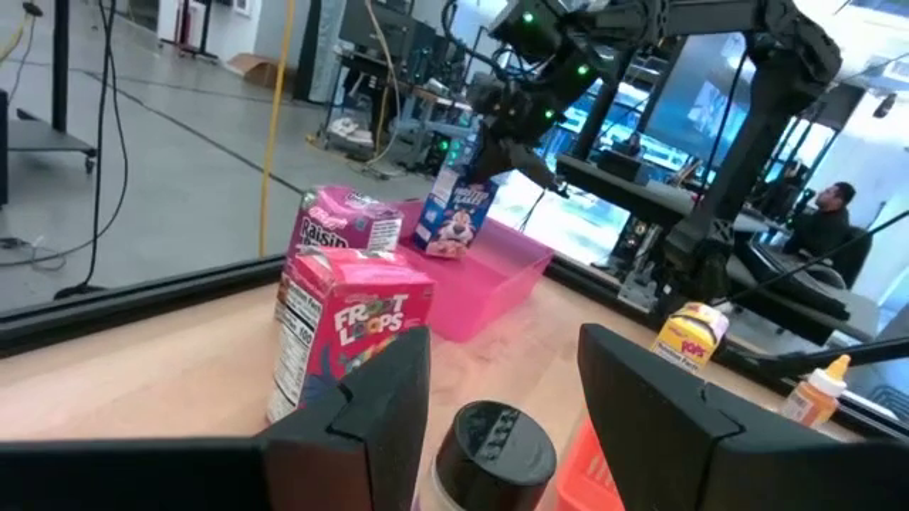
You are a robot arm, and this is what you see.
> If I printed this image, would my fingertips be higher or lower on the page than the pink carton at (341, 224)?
lower
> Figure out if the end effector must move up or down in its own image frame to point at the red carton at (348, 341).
down
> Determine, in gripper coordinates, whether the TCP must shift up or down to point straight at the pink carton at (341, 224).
down
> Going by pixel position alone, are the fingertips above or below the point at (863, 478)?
above
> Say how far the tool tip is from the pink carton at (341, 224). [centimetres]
25.1
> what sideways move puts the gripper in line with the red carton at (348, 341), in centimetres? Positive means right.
-7.1
